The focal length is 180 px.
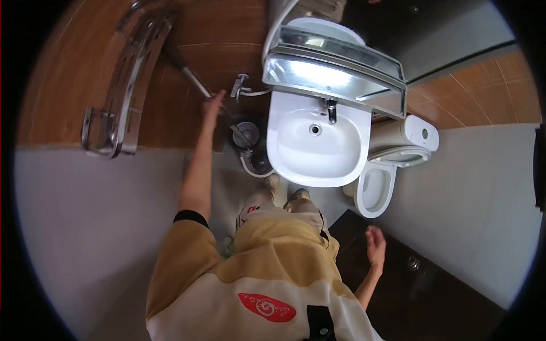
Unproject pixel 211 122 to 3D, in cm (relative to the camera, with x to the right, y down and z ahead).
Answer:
(-20.3, -12.9, 46.5)

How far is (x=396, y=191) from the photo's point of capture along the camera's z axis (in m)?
1.063

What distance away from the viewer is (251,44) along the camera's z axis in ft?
1.384

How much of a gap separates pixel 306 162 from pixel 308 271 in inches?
19.05

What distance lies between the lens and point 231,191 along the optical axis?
1306 millimetres

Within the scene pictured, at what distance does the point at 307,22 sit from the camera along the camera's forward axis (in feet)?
1.944

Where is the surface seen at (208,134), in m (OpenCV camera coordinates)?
(-0.205, -0.091, 0.459)

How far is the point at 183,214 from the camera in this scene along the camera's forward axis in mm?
290

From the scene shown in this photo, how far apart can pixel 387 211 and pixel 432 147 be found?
0.569 m

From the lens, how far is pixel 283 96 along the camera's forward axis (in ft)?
2.061

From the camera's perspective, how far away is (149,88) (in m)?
0.374

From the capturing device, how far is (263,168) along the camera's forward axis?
52.38 inches

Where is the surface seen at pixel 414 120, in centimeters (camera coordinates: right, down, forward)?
(68.2, -23.6, 67.7)

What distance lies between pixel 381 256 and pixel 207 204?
0.527 metres

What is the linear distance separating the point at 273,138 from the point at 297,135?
171 millimetres

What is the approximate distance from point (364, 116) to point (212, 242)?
721 mm

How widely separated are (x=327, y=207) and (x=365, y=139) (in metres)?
0.941

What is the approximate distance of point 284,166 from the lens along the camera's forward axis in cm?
68.9
